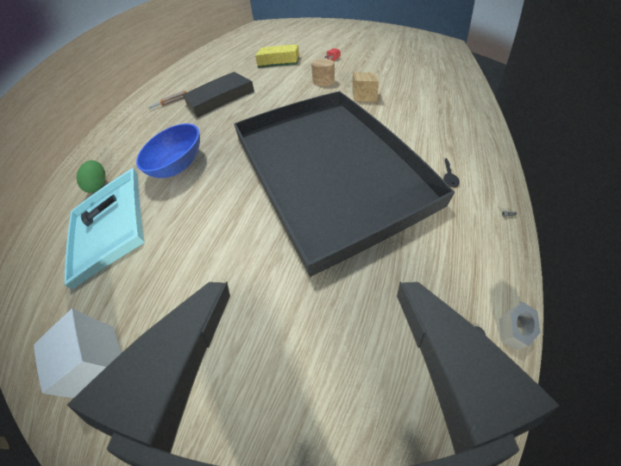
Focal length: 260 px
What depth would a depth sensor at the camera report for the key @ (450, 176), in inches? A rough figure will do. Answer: 11 inches
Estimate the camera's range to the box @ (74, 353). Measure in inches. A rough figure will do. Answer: 5 inches
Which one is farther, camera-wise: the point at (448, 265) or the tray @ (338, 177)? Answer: The tray @ (338, 177)
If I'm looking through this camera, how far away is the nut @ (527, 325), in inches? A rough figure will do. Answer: 7 inches
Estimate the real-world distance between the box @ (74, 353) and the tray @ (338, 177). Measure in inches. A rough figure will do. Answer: 13 inches
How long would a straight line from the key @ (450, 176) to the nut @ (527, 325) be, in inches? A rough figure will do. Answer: 8 inches
